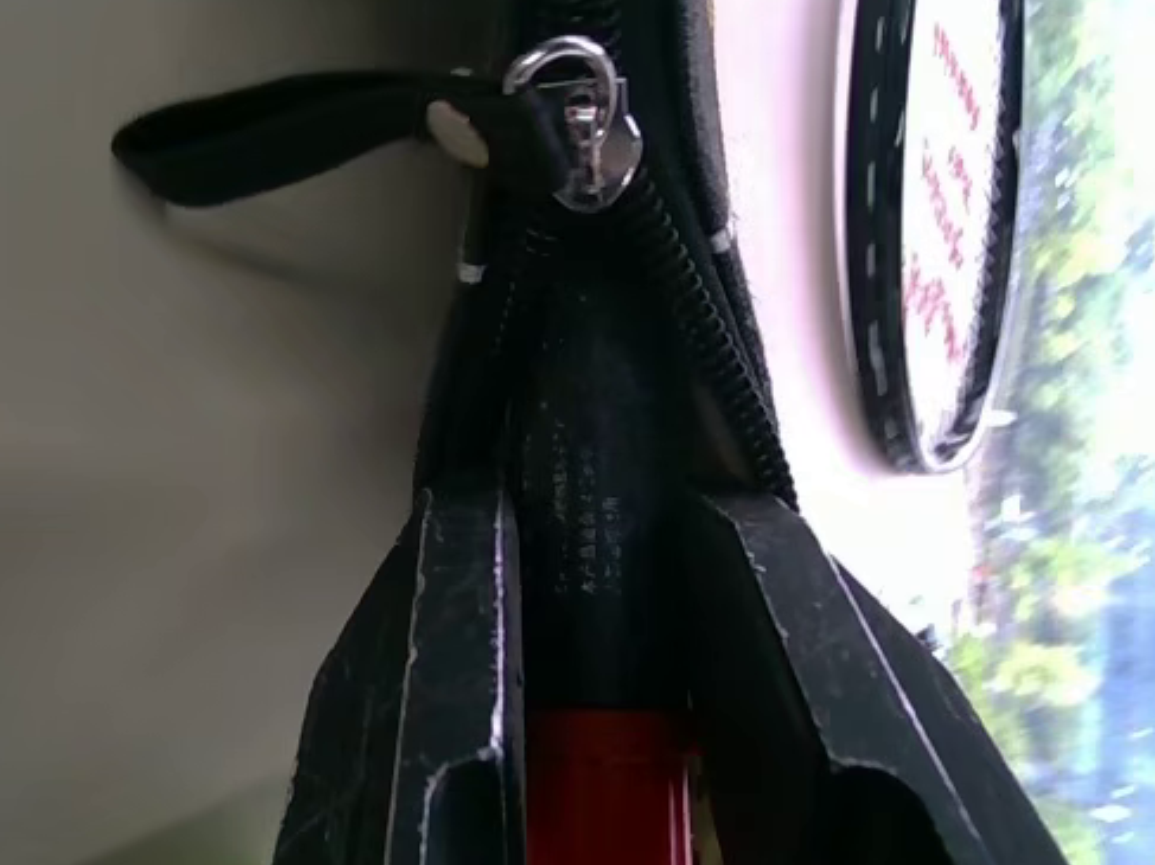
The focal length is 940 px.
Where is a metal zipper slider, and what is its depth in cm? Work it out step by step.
Pixel: (598, 112)
Endpoints: (545, 44), (618, 196)
Apparent size = √((618 - 545)² + (196 - 44)²) = 169 px
Physical size ≈ 1.5 cm
Depth = focal length × physical size / apparent size = 940 × 1.5 / 169 = 8.3 cm
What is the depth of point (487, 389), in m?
0.09
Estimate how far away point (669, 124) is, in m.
0.09
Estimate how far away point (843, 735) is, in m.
0.06
